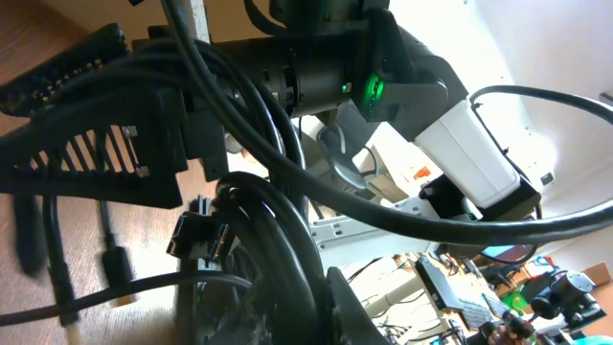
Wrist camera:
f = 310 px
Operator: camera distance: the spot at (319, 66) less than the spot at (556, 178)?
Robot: Yes
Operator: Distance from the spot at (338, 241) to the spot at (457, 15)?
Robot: 266.8 cm
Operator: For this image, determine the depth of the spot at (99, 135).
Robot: 13.4 cm
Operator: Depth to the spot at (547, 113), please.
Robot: 320.6 cm
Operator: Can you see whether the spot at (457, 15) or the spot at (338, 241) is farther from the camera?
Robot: The spot at (457, 15)
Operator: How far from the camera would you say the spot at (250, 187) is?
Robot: 9.6 cm
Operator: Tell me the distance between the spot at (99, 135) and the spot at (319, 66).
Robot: 13.0 cm
